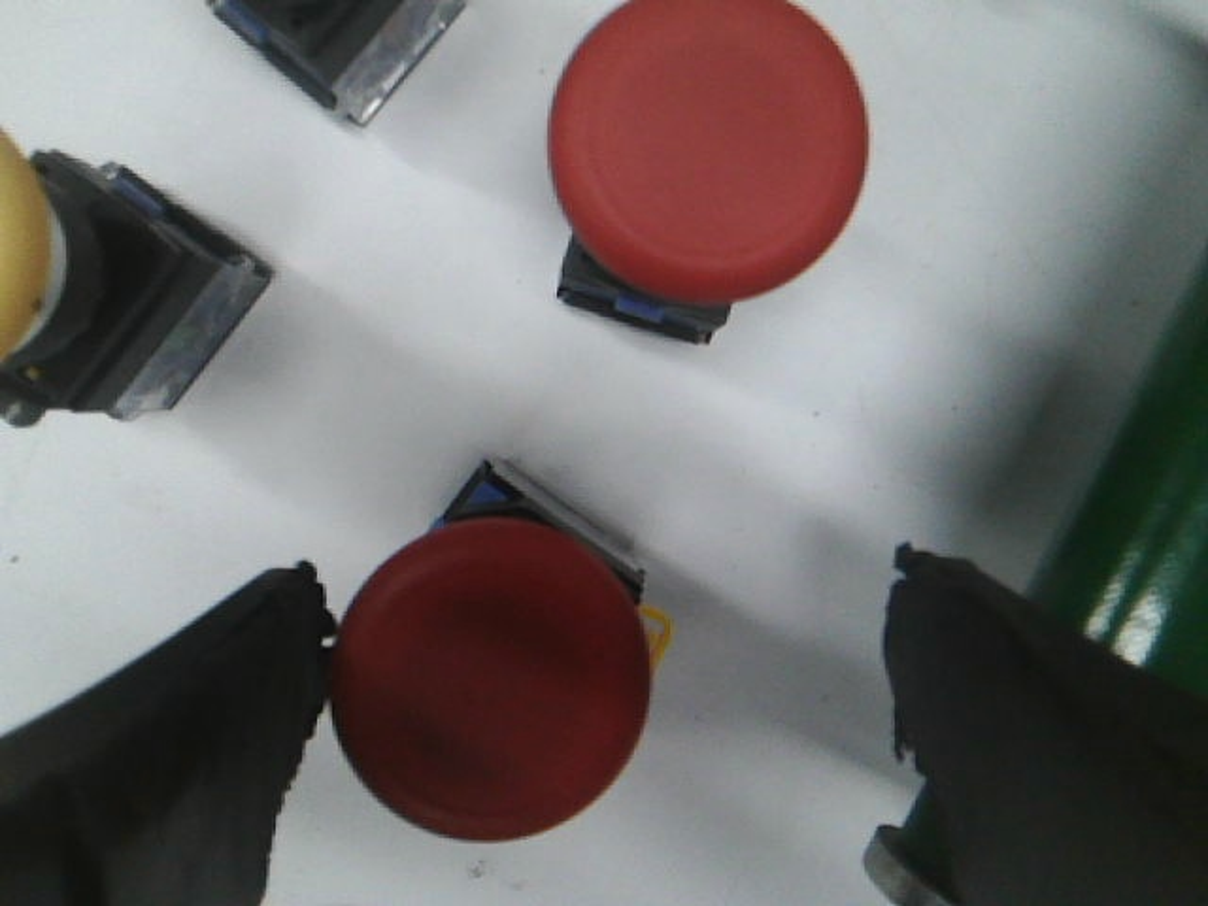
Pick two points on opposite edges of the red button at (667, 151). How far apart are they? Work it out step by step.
Real span ≈ 3.8 cm
Endpoints: (550, 151), (867, 151)
Span in pixels = 867 - 550 = 317 px
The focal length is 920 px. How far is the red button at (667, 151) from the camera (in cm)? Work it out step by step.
Depth = focal length * real span / span in pixels = 920 * 3.8 / 317 = 11.0 cm
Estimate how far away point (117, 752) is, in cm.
7.0
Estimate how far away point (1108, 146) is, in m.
0.186
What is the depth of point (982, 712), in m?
0.094
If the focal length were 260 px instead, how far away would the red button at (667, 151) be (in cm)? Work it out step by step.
Depth = focal length * real span / span in pixels = 260 * 3.8 / 317 = 3.1 cm
